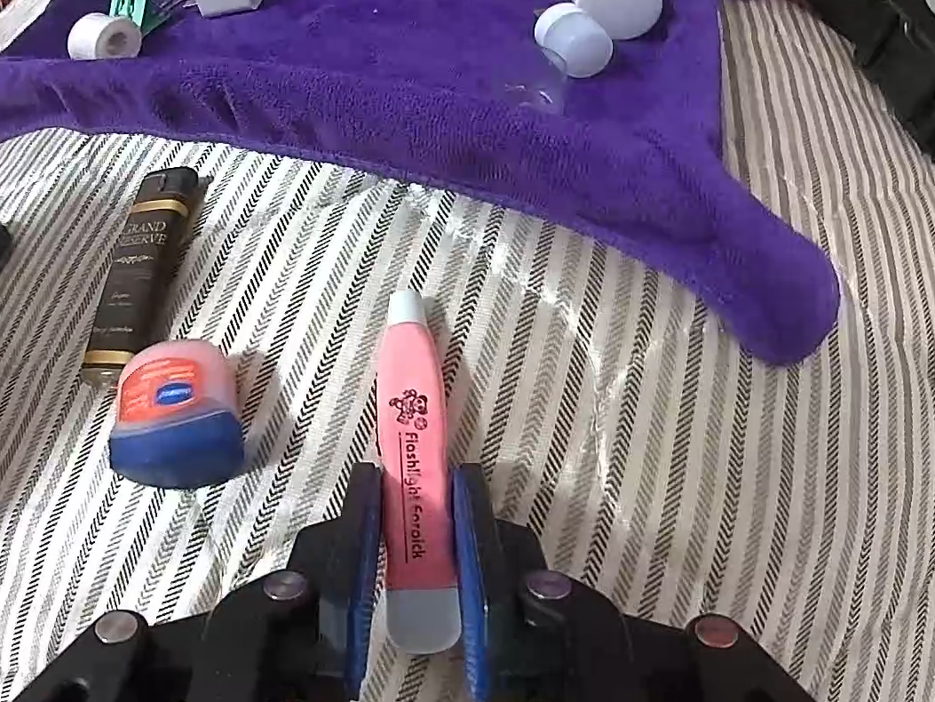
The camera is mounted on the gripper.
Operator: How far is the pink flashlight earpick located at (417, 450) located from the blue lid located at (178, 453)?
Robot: 2.2 in.
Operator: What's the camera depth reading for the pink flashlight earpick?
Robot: 4.7 in.
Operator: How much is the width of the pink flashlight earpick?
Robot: 0.6 in.
